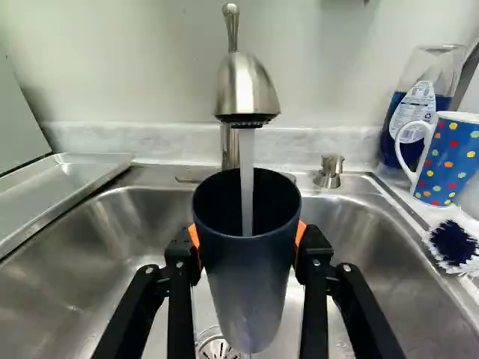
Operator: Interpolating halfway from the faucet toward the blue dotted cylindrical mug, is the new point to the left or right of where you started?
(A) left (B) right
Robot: (B)
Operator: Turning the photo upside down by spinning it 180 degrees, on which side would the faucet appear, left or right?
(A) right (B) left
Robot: (B)
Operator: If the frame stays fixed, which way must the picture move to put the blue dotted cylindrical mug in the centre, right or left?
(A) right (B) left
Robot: (B)
